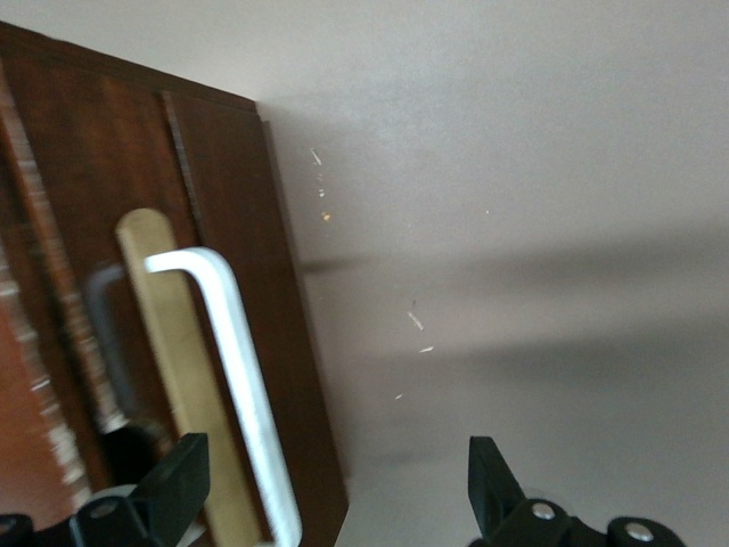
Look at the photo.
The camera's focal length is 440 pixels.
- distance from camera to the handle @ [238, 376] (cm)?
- 19.2 centimetres
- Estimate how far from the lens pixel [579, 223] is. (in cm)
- 29.3 centimetres
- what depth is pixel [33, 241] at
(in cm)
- 14.7 centimetres
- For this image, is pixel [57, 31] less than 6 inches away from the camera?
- no
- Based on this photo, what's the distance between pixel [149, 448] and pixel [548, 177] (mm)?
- 273 millimetres
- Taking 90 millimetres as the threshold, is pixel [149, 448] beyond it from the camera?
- yes
